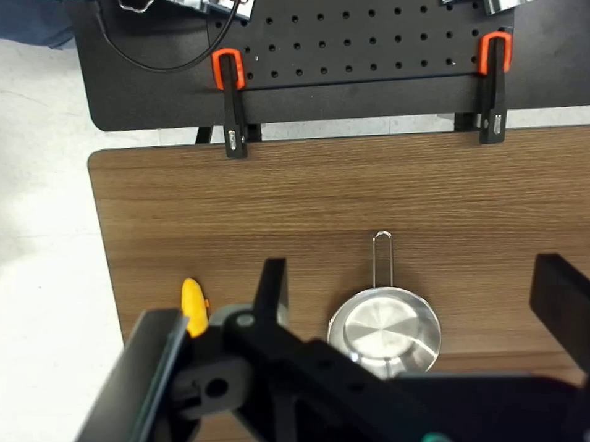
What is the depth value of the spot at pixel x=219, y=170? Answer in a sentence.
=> I'd estimate 51.5 cm.
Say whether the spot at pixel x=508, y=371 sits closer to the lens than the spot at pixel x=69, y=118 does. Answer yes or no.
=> yes
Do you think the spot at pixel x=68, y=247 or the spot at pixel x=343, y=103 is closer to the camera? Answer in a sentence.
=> The closer one is the spot at pixel x=343, y=103.
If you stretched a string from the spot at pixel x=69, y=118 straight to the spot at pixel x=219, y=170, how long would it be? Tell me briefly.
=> Best guess: 90.9 cm.
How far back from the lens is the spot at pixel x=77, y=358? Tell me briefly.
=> 149.8 cm or so.
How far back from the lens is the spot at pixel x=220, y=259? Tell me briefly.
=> Close to 55.0 cm.
